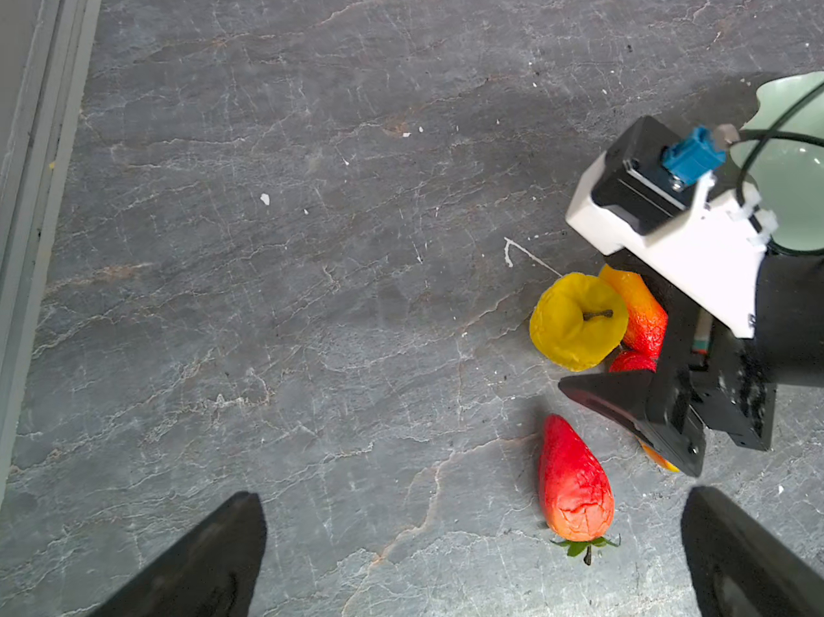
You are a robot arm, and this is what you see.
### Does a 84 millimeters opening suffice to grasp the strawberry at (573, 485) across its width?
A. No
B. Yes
B

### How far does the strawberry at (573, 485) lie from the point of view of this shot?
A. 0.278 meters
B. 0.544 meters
A

